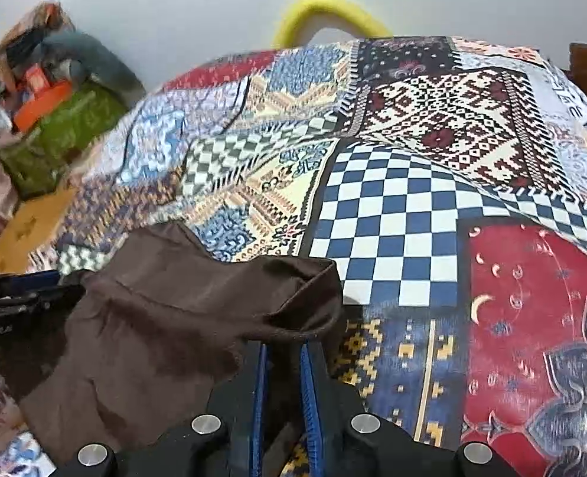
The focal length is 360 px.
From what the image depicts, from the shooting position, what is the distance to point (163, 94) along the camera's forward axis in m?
0.618

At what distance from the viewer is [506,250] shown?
0.535 ft

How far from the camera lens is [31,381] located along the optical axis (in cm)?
19.4

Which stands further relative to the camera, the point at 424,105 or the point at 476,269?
the point at 424,105

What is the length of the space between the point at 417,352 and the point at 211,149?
374 mm

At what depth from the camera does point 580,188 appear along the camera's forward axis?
243 mm

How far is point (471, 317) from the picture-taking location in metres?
0.152

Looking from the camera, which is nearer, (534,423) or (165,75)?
(534,423)

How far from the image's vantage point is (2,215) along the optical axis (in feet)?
4.509

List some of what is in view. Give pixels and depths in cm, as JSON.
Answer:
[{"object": "brown garment", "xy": [148, 347], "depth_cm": 17.4}, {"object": "patchwork-patterned bed cover", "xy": [555, 323], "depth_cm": 12.8}]

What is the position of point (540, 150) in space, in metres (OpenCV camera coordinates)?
(0.237, -0.088, 0.285)

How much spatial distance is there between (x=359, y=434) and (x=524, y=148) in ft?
1.079

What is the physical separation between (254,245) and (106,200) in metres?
0.398

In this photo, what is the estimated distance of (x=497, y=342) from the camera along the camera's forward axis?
0.139 metres

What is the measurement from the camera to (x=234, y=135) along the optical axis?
1.490ft

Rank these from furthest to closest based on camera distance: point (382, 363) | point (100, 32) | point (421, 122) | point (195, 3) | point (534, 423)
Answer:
point (100, 32) > point (195, 3) > point (421, 122) > point (382, 363) > point (534, 423)

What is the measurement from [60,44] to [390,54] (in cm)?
140.4

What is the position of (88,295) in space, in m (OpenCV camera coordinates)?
(-0.153, 0.041, 0.241)
